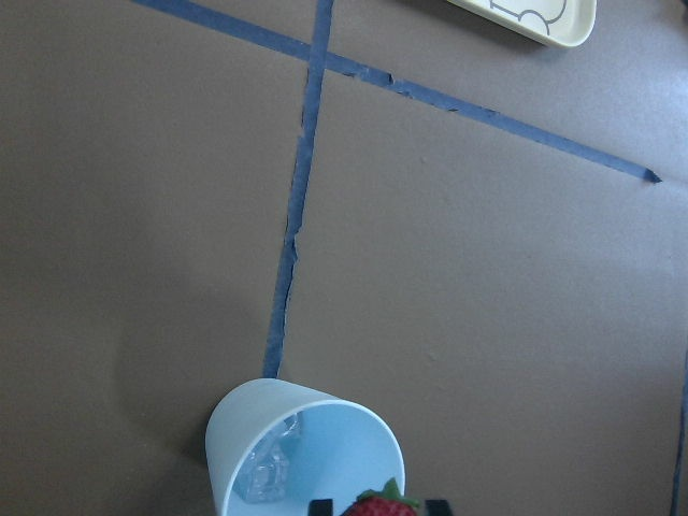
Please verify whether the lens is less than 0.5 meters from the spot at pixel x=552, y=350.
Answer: yes
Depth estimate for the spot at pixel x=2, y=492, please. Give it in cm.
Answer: about 21.6 centimeters
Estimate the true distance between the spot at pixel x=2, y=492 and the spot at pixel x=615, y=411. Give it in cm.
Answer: about 41.5 centimeters
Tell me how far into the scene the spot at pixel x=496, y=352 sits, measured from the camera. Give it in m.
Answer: about 0.345 meters
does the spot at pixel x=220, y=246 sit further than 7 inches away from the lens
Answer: yes
